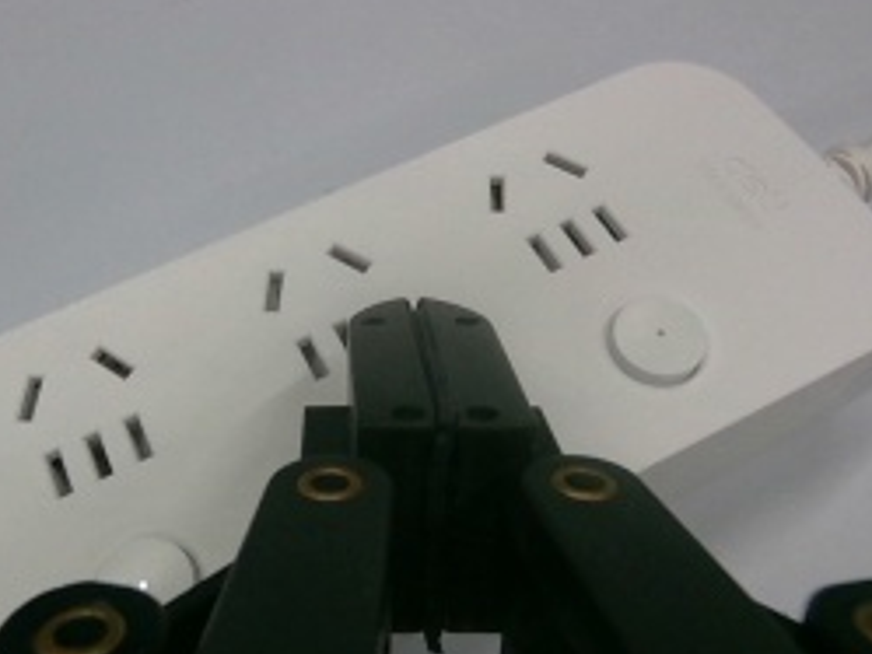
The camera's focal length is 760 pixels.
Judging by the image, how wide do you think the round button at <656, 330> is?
1.4 cm.
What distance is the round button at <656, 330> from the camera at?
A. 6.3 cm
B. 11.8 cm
B
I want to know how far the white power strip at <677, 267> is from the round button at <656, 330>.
1.4 cm.
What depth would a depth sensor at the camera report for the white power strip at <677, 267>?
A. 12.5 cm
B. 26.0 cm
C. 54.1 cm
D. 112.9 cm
A
